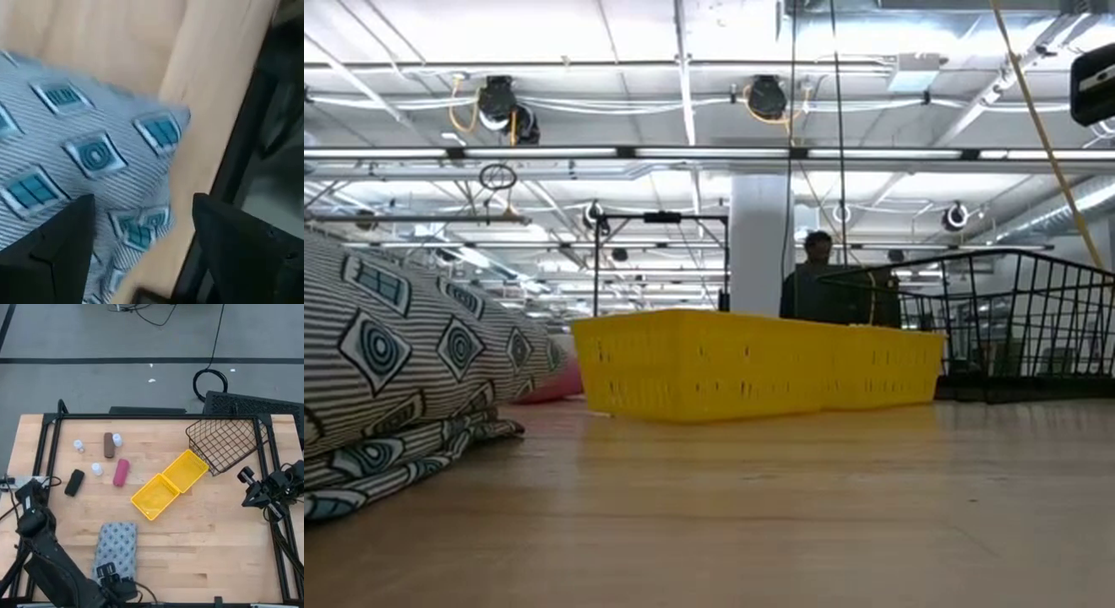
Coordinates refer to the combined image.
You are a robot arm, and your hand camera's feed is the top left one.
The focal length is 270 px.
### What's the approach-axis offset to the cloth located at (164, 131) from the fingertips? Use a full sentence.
The remaining forward travel before the fingers are even with the cloth located at (164, 131) is 2.1 centimeters.

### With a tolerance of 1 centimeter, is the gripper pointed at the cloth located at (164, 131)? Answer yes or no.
no

